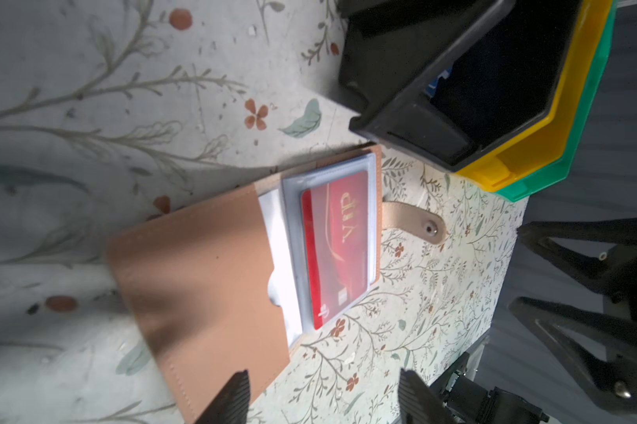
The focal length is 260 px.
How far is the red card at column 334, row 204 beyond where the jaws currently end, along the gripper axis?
79 mm
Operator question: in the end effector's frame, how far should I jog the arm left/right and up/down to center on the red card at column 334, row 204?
right: 7 mm / up: 35 mm
